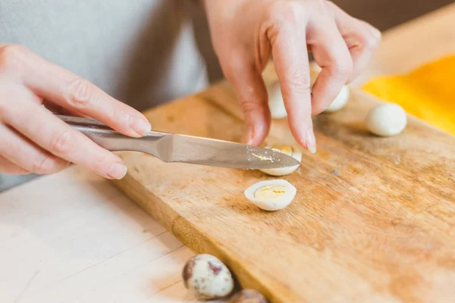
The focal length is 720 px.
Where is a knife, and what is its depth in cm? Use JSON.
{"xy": [183, 146], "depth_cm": 42.1}
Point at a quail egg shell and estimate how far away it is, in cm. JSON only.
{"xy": [207, 277], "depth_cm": 37.5}
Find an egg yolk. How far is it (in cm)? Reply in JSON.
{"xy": [270, 192], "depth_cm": 42.7}
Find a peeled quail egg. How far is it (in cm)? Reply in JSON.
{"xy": [271, 194], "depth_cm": 42.5}
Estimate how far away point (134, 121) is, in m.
0.40
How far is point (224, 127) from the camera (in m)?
0.52
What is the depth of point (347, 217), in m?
0.41
